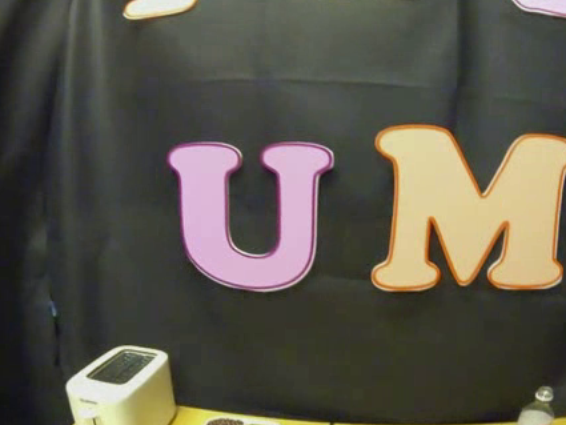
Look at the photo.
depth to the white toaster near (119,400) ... 0.550 m
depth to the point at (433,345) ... 0.681 m
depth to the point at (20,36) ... 0.704 m
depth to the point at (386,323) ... 0.695 m
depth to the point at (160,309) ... 0.774 m
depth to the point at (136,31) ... 0.779 m
